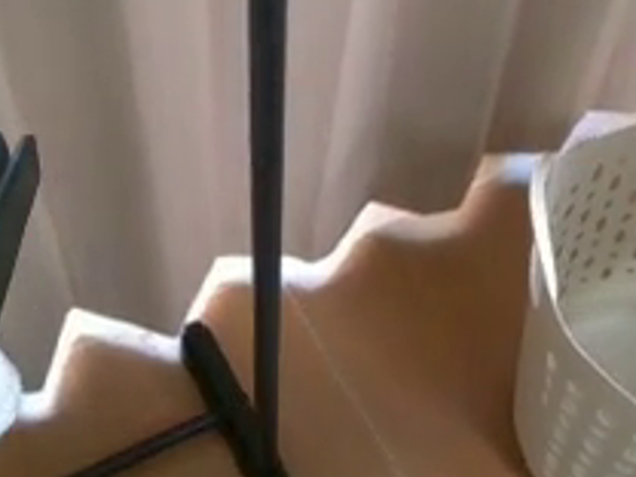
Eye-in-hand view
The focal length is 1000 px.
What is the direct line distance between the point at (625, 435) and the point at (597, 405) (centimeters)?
3.6 centimeters
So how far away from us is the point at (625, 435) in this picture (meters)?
0.878 meters
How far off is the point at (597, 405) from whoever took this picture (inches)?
34.5 inches
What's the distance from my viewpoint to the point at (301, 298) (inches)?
50.5 inches
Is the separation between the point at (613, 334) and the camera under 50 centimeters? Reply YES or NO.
NO
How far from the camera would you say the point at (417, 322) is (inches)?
49.8 inches
